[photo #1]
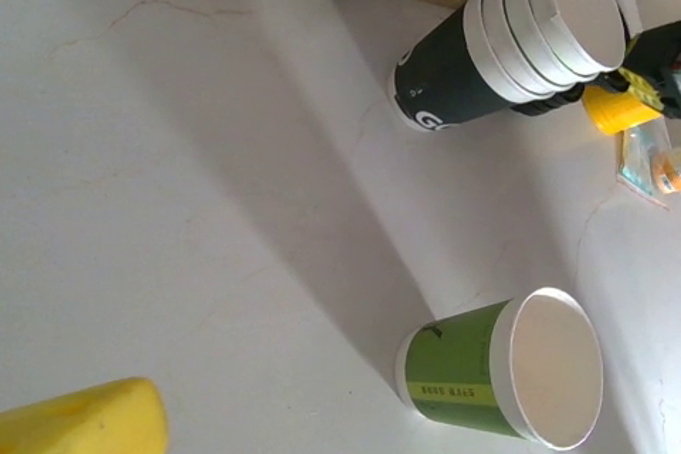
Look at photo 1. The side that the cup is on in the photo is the right.
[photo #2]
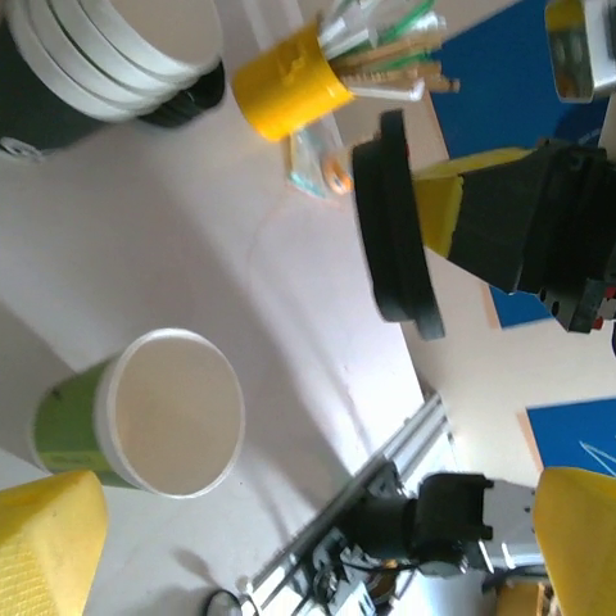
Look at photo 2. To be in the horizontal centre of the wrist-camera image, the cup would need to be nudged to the right.
